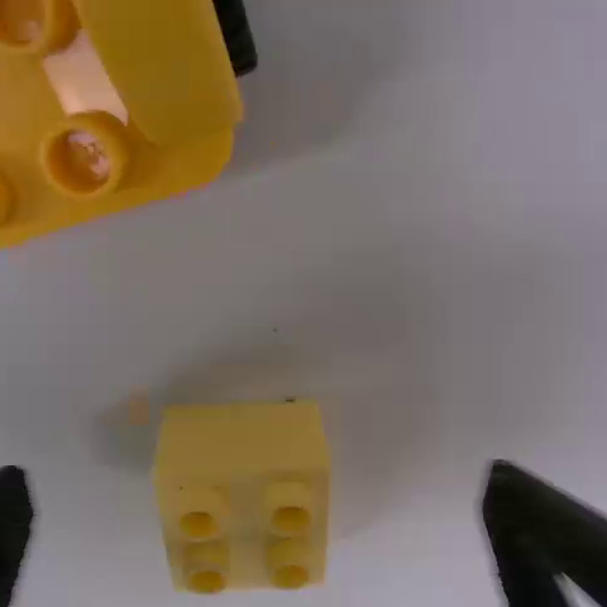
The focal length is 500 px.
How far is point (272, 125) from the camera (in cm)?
7.5
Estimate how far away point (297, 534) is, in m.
0.085
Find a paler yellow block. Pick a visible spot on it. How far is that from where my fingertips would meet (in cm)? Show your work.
Where the fingertips would meet: at (255, 491), depth ≈ 9.5 cm
Paler yellow block: at (240, 468), depth ≈ 8.2 cm
Forward = object depth − fingertip depth = 8.2 − 9.5 = -1.3 cm
Right of the fingertips ≈ -0.3 cm
Down from the fingertips ≈ -0.9 cm
Distance = √(forward² + right² + down²) = √((-1.3)² + (-0.3)² + (-0.9)²) = 1.6 cm
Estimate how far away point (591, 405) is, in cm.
10.6
